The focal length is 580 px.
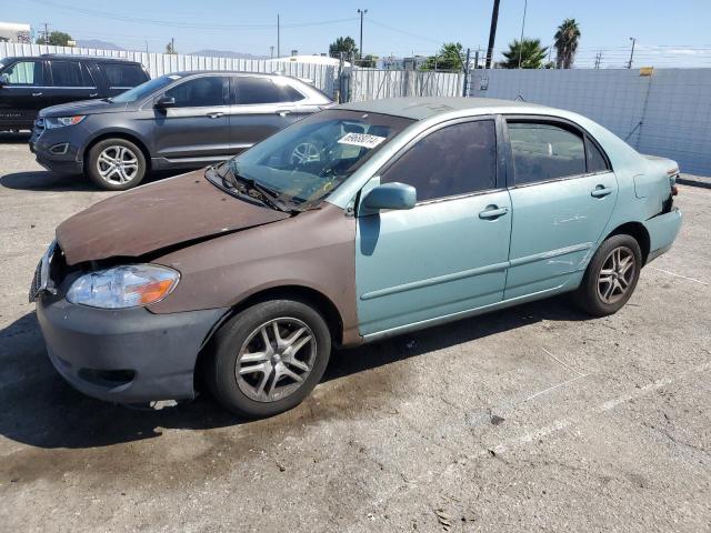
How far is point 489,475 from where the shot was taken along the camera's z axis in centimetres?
278

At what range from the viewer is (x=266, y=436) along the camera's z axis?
3006mm

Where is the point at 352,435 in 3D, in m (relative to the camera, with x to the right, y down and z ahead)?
(-0.01, 0.89, 3.04)

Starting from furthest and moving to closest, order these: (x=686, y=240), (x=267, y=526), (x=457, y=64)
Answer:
(x=457, y=64)
(x=686, y=240)
(x=267, y=526)

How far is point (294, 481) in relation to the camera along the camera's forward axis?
8.84ft

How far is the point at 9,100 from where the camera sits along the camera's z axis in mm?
12039

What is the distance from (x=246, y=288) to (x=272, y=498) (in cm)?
97

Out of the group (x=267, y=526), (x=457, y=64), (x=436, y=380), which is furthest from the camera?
(x=457, y=64)

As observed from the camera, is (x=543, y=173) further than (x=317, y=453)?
Yes

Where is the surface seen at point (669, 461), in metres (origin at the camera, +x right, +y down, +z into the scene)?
(1.58, 0.98, 2.93)

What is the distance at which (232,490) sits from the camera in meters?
2.62

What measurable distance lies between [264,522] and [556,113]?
3.34 metres

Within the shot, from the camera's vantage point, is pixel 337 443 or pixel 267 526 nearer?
pixel 267 526

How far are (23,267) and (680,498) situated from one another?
5.21 m

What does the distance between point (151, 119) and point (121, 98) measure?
2.55ft

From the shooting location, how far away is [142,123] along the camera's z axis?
8164 millimetres

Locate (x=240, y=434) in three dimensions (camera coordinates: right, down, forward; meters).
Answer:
(-0.60, 0.87, 3.01)

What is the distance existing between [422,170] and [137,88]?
6.81 m

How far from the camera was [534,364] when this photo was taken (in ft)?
12.7

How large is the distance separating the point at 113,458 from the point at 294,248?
1346mm

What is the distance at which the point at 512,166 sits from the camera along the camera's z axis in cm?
382

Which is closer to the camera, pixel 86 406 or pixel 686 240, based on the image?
pixel 86 406

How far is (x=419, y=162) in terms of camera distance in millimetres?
3486
